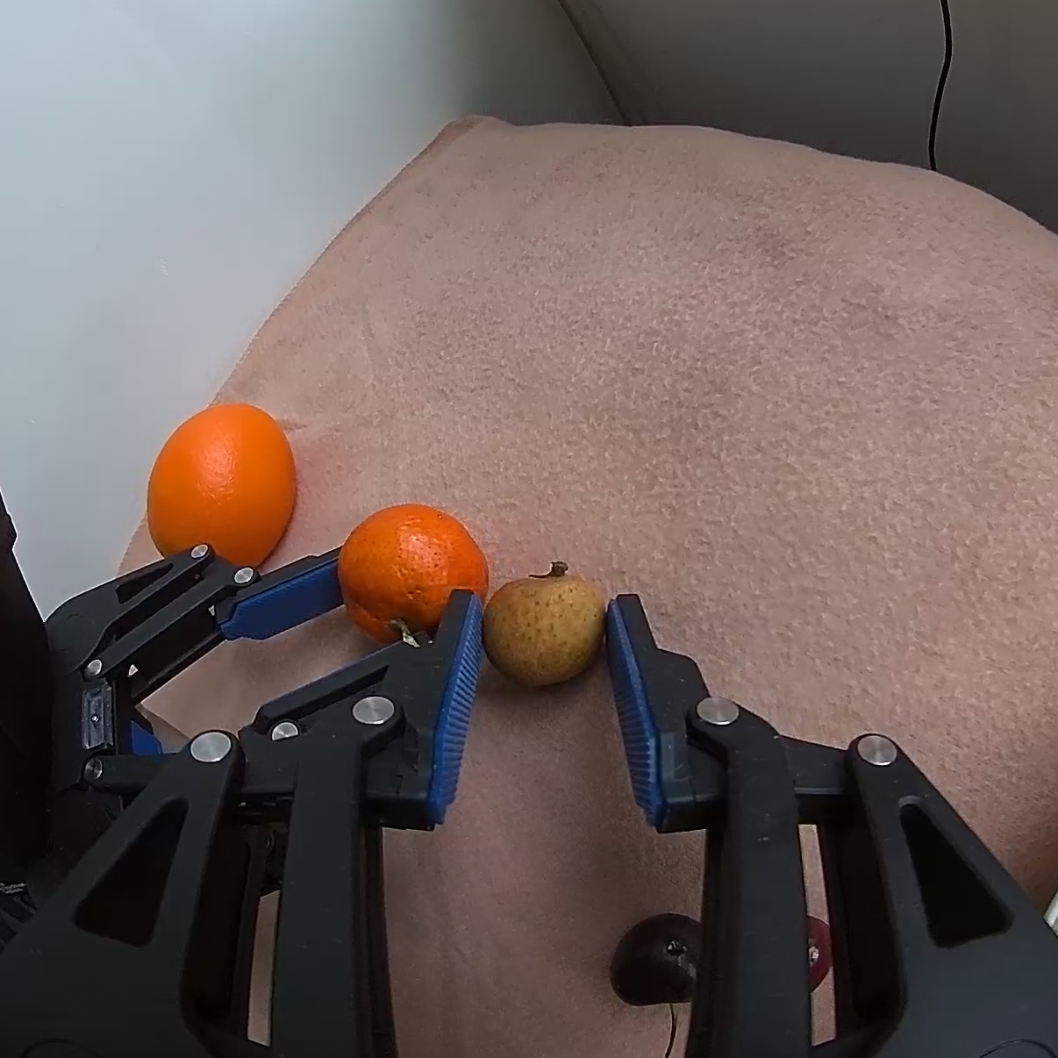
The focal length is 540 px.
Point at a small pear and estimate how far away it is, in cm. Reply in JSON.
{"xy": [545, 631], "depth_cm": 11.7}
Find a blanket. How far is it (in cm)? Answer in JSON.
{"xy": [797, 375], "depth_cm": 13.0}
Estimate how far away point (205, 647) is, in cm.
14.2
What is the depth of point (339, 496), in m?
0.197
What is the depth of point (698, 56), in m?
0.270
